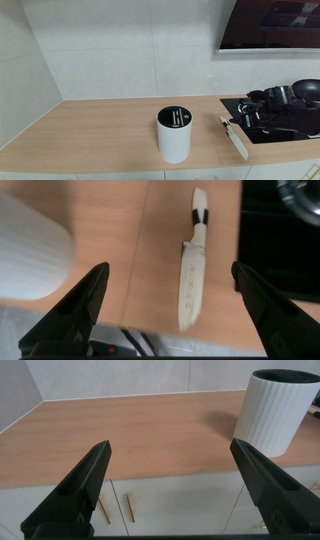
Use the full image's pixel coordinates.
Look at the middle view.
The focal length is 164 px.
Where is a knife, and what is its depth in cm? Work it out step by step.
Location: (192, 280)
Edges: (181, 258), (205, 260)
Span in the image = √((205 − 181)² + (260 − 258)²) = 24 px
Physical span ≈ 4.6 cm
Distance from the camera = focal length × physical span ÷ span in the image = 164 × 4.6 ÷ 24 = 31.4 cm
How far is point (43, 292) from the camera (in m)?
0.321
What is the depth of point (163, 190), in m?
0.385
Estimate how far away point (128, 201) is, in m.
0.384
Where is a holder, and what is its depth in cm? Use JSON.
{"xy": [30, 255], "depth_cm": 24.9}
